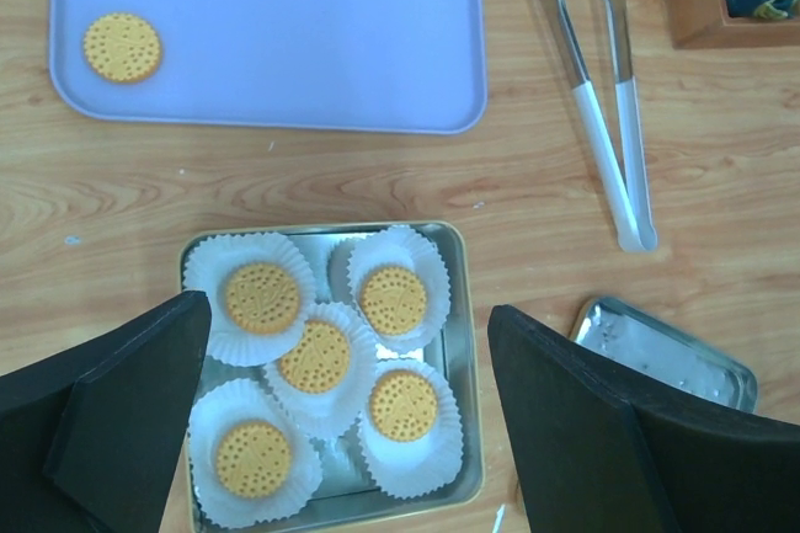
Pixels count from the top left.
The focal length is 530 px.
the on-screen vertical direction for getting the cookie at pixel 254,452 to the lilac tray at pixel 323,35 is up
The white paper liner at pixel 236,403 reaches the lilac tray at pixel 323,35 after moving, by the camera's directions, 5.3cm right, 25.8cm up and 5.2cm forward.
